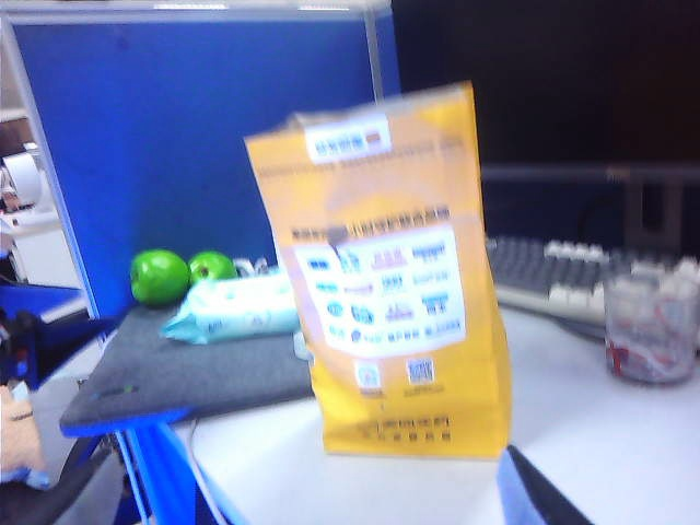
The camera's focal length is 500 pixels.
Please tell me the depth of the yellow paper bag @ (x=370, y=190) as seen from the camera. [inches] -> 12.7 inches
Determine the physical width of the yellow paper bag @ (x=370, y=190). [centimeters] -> 14.8 centimeters
